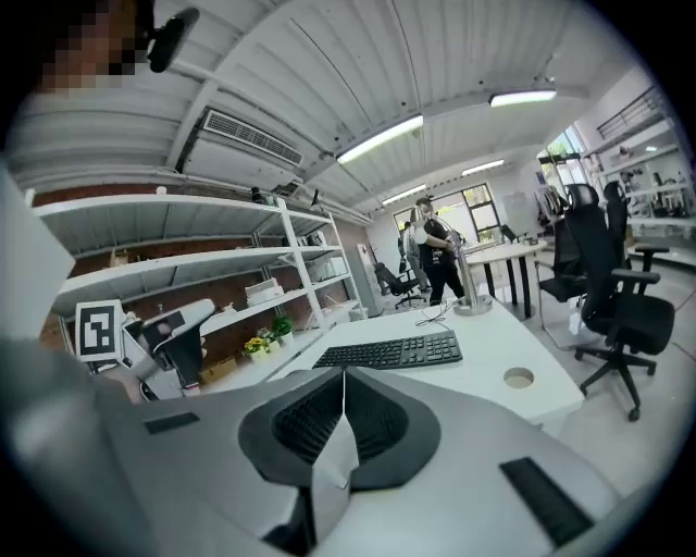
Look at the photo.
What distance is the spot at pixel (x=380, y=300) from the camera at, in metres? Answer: around 3.488m
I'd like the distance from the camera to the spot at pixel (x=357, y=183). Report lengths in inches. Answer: around 131.7in
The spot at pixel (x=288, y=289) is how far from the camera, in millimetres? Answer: around 2189mm
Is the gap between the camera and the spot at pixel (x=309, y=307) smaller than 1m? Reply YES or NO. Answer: NO
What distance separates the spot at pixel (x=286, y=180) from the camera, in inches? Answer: around 78.7in
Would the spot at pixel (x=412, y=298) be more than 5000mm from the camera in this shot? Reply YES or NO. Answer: NO
